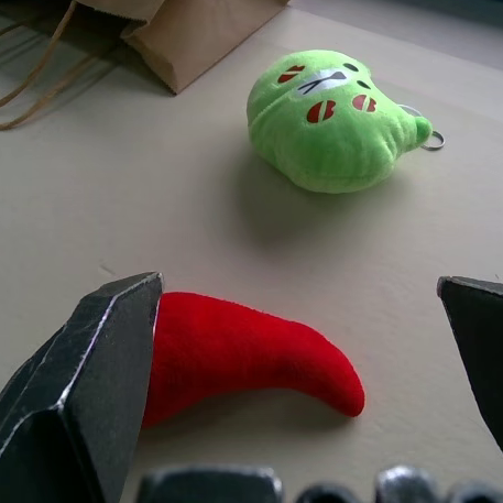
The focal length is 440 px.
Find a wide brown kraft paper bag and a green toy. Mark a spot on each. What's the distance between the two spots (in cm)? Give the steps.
Wide brown kraft paper bag: pixel (189, 19), depth ≈ 29.0 cm
Green toy: pixel (324, 126), depth ≈ 20.6 cm
Offset in the image plane ≈ 12.3 cm
Depth offset = 29.0 - 20.6 = 8.4 cm
Straight-line distance = √(offset in the image plane² + depth offset²) = √(12.3² + 8.4²) = 14.9 cm
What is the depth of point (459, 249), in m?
0.206
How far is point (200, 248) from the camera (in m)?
0.209
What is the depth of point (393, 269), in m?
0.201
